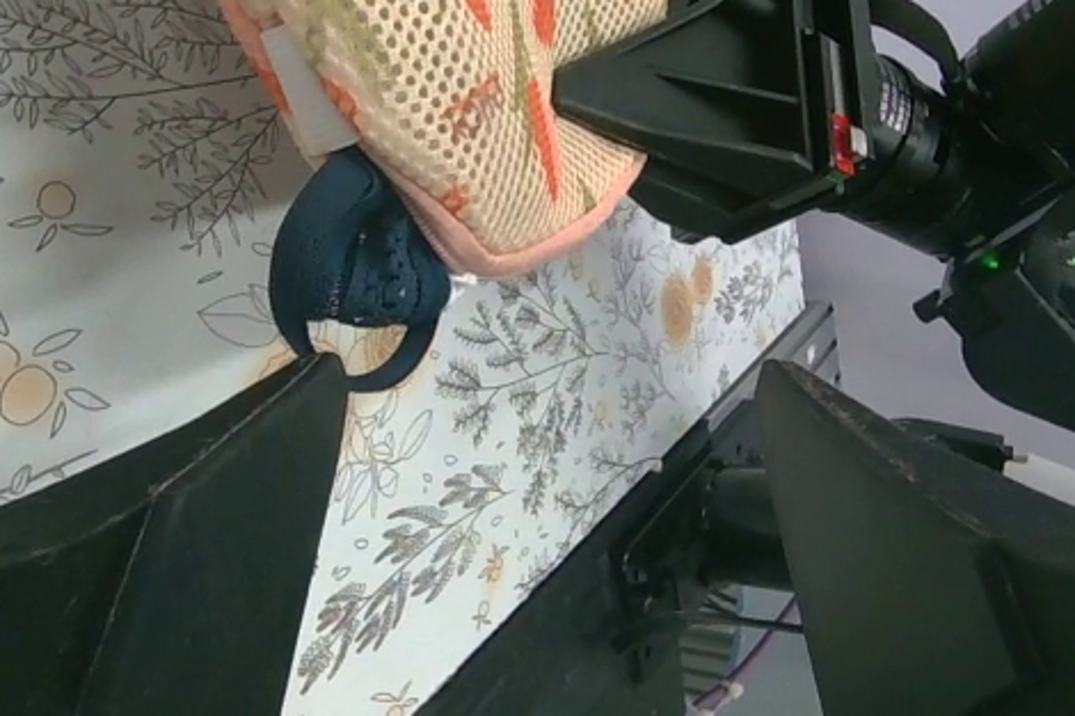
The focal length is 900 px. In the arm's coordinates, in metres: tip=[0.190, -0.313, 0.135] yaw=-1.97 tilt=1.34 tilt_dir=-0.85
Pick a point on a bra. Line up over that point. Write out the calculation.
Bra: at (360, 277)
Where the gripper would land: (115, 394)
Gap right in the image: about -0.002 m
Gap up in the image: about 0.021 m
Image right, in the arm's axes = (cos(yaw), sin(yaw)) = (cos(-1.97), sin(-1.97)) = (-0.389, -0.921)
Image up, in the arm's axes = (-sin(yaw), cos(yaw)) = (0.921, -0.389)
Move = gap right * image right + gap up * image up = -0.002 * (-0.389, -0.921) + 0.021 * (0.921, -0.389) = (0.020, -0.006) m
Goal = tip + move = (0.190, -0.313) + (0.020, -0.006) = (0.210, -0.319) m
Distance to move = sqrt(0.020^2 + (-0.006)^2) = 0.021 m
Lined up already (within 0.02 m)? 0.021 >= 0.02, so no
